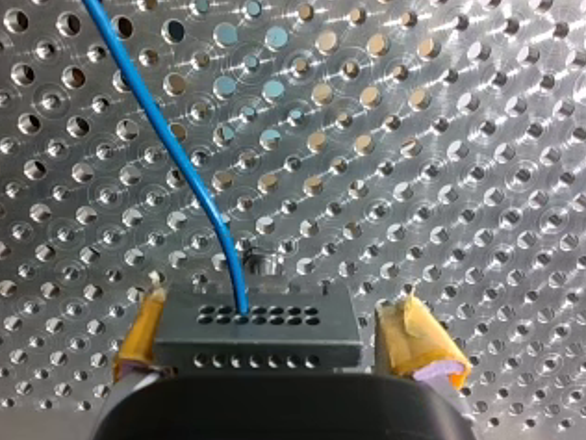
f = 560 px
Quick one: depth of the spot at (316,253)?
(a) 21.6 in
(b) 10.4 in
(b)

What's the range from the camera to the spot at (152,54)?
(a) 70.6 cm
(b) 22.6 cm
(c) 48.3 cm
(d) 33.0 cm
(b)

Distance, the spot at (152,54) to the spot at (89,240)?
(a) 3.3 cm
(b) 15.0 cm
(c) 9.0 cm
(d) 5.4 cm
(c)

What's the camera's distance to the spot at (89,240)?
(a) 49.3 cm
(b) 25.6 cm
(b)

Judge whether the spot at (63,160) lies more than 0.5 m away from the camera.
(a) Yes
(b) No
(b)

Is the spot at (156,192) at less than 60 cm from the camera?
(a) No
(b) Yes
(b)

